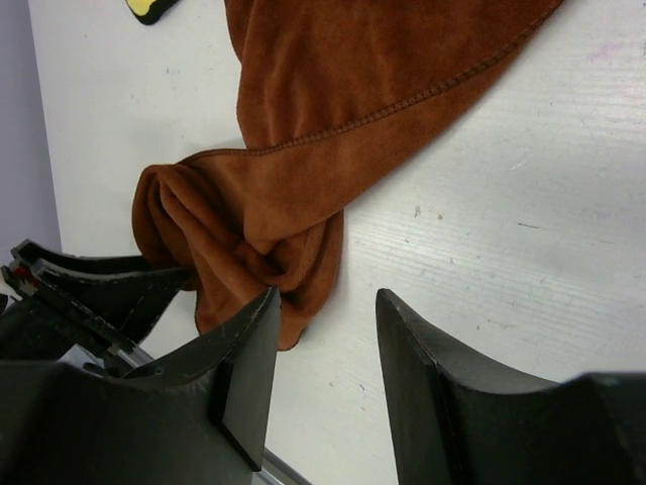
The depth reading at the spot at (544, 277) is two hundred three millimetres.
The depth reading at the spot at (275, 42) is two hundred sixty-six millimetres.
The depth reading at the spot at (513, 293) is two hundred fifteen millimetres.
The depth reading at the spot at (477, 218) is two hundred nineteen millimetres.
